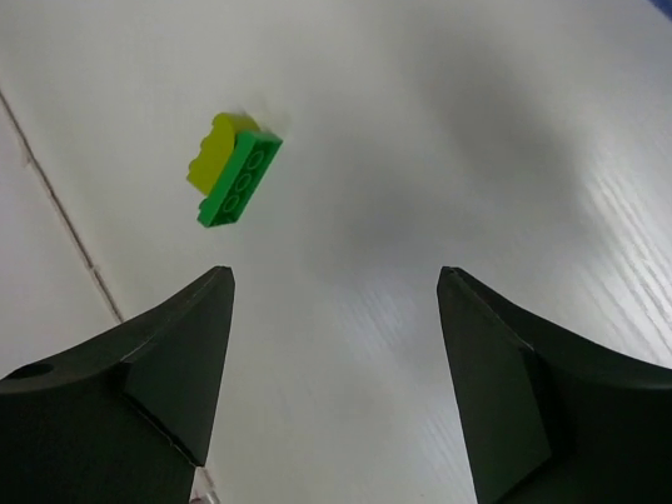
the green brick near <254, 150> left/right of gripper	Left.
